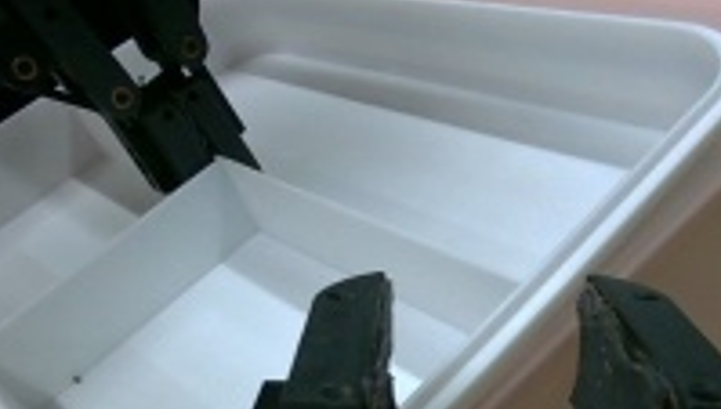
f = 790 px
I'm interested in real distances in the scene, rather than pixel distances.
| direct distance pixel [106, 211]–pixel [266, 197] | 7.8cm. |
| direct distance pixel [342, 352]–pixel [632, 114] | 14.0cm. |
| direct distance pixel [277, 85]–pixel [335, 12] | 4.2cm. |
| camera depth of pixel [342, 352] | 8.0cm. |
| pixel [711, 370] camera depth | 7.3cm. |
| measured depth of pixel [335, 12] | 26.8cm. |
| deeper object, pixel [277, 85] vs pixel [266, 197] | Pixel [277, 85]. |
